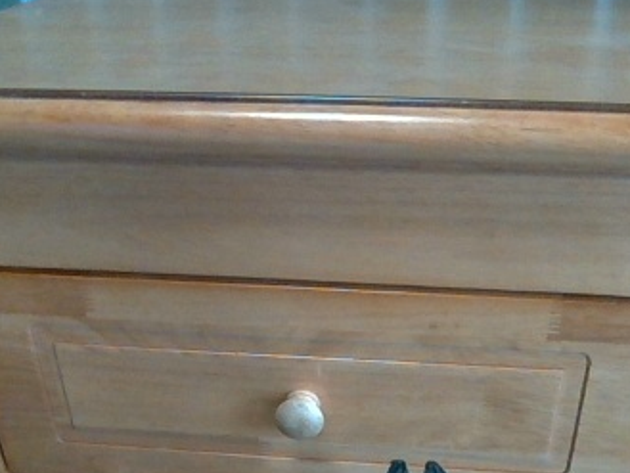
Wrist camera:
closer to camera (the drawer located at (313,383) vs the surface at (546,228)): the surface at (546,228)
spatial distance the drawer located at (313,383) to the cabinet located at (313,221): 9.6 cm
the surface at (583,360) depth value: 37.0 cm
the cabinet located at (313,221) distance from viewpoint: 35.1 cm
measured distance the surface at (546,228) to the surface at (556,207): 1.1 cm
distance from the surface at (71,125) to the surface at (6,209): 6.6 cm
measured depth of the surface at (6,209): 37.1 cm
